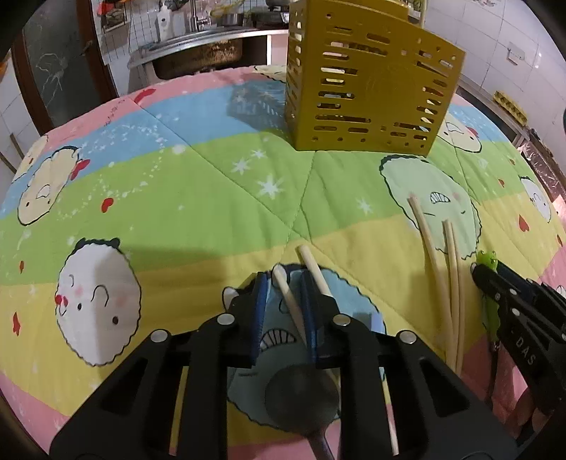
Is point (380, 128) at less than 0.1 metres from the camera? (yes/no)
No.
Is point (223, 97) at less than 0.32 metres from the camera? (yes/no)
Yes.
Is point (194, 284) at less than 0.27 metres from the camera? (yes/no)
Yes.
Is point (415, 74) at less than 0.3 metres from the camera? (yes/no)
Yes.
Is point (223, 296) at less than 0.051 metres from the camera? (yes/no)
No.
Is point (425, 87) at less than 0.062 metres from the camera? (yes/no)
No.
